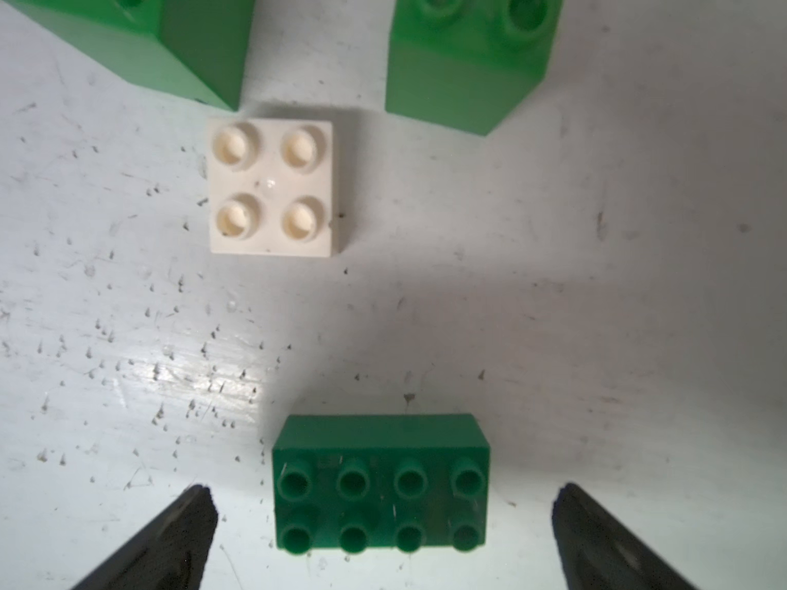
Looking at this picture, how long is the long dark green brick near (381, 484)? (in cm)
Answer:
About 6.0 centimeters, I think.
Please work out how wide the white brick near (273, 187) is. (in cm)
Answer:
Just about 3.2 centimeters.
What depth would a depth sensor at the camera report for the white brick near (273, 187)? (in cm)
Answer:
Its depth is about 8.9 centimeters.
